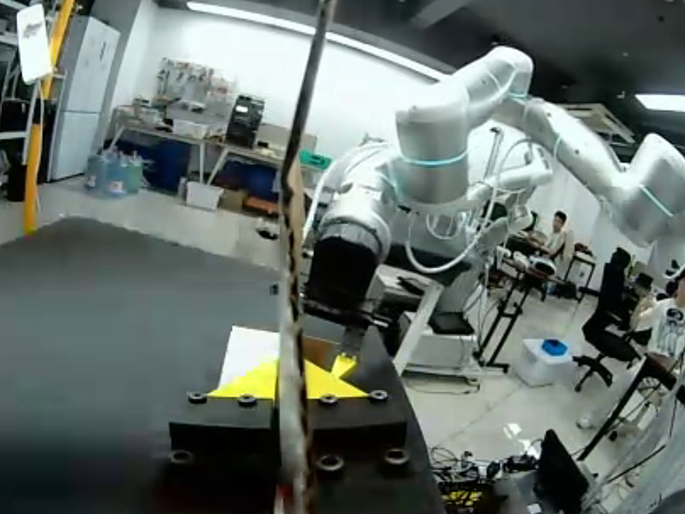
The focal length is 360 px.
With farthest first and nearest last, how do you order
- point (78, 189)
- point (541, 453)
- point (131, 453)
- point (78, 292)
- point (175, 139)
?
point (175, 139)
point (78, 189)
point (541, 453)
point (78, 292)
point (131, 453)

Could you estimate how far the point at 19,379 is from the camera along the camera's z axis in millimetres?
227

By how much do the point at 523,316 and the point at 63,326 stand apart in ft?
14.120

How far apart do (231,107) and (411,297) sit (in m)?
3.728

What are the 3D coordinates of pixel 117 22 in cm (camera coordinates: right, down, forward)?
(-288.6, -312.2, 330.2)

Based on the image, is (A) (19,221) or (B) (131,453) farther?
(A) (19,221)

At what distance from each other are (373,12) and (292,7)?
42.84 inches

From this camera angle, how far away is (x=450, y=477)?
3.995 feet

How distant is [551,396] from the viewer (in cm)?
213.7

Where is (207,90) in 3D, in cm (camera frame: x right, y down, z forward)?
(-181.7, -230.5, 431.8)

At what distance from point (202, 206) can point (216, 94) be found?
5.661 feet

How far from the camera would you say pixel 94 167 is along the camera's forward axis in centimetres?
301.4

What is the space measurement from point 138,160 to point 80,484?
3.922 m

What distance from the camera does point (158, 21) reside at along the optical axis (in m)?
3.873

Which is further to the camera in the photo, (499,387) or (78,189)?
(78,189)

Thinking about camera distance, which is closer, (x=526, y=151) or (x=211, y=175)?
(x=526, y=151)

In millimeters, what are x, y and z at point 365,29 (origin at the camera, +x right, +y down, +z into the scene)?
(399, -2960, 4034)

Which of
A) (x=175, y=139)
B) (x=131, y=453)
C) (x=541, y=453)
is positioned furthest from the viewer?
(x=175, y=139)

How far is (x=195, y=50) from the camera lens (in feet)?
13.564

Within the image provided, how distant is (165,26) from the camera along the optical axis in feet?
12.882

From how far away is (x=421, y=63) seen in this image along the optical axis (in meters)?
4.310

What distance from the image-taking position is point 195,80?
4248 mm

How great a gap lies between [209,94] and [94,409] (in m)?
4.989
